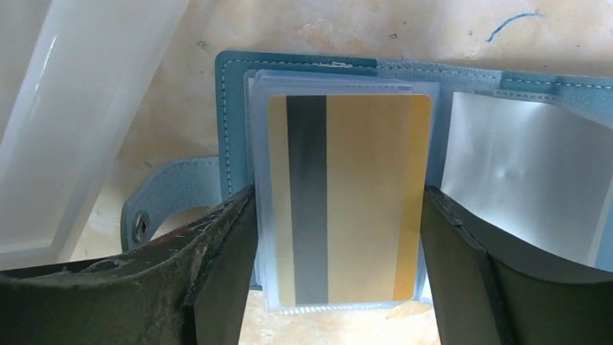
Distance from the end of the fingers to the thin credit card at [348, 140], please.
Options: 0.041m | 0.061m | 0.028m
0.028m
